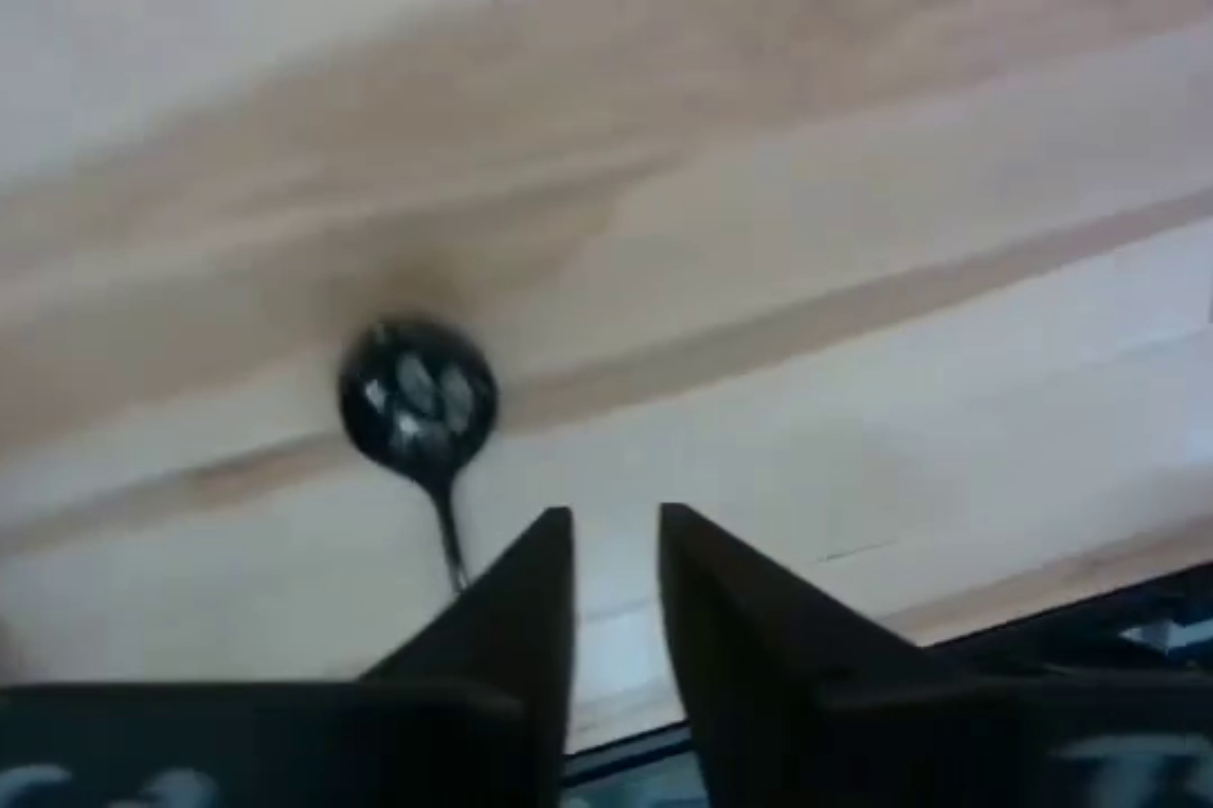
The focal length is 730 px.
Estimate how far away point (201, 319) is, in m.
0.176
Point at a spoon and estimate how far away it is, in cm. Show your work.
Pixel: (416, 378)
Endpoints: (395, 473), (497, 403)
Span in the image = √((497 - 395)² + (473 - 403)²) = 124 px
Physical span ≈ 3.3 cm
Depth = focal length × physical span / span in the image = 730 × 3.3 / 124 = 19.4 cm
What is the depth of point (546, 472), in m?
0.208
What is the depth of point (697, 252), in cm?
18.5
